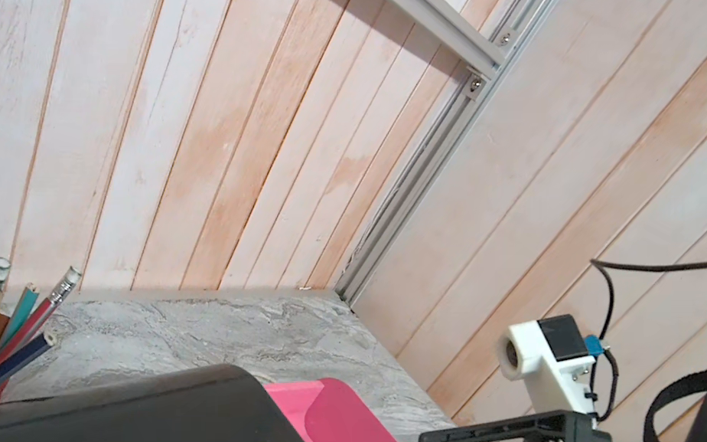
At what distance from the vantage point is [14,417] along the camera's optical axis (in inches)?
5.45

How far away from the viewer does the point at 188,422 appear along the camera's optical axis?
17.9 centimetres

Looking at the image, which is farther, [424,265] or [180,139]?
[424,265]

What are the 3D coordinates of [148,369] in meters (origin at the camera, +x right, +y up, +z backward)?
(-0.190, -0.127, -0.440)

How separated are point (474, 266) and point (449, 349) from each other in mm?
121

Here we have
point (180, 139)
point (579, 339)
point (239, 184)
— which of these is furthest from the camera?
point (239, 184)

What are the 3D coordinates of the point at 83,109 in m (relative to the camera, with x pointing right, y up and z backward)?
(-0.229, 0.088, -0.426)

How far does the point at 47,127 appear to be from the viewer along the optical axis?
16.13 inches

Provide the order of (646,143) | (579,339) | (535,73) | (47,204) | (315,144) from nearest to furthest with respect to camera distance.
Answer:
(579,339), (47,204), (315,144), (646,143), (535,73)

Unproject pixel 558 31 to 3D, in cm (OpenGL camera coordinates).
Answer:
(25.0, 21.5, -76.1)

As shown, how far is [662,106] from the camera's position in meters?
0.694

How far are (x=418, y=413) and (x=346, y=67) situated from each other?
1.321 feet

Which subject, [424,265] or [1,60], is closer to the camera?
[1,60]

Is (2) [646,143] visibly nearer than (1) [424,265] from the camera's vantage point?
Yes

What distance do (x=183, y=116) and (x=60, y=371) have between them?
0.251 metres

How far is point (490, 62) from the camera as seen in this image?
0.748 meters

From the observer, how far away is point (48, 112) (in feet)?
1.334

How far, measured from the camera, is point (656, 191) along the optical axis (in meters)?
0.686

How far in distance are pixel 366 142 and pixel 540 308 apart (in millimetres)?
313

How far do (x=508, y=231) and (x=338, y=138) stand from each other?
10.67 inches

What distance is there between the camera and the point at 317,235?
75.8cm

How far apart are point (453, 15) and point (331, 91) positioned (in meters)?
0.146

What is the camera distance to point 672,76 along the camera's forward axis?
693 millimetres
